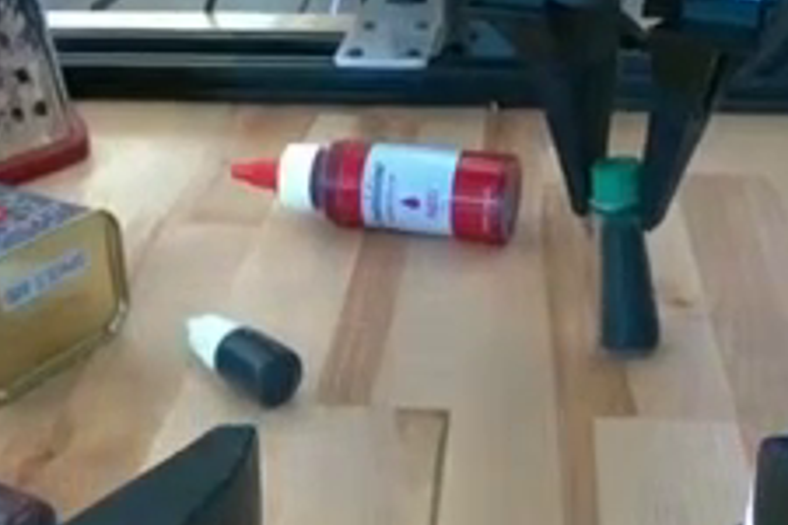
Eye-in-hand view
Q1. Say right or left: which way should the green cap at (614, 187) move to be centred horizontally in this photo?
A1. Left.

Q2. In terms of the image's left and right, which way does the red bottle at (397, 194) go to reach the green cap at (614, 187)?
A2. Right.

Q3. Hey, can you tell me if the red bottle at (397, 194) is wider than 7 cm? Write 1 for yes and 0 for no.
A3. 0

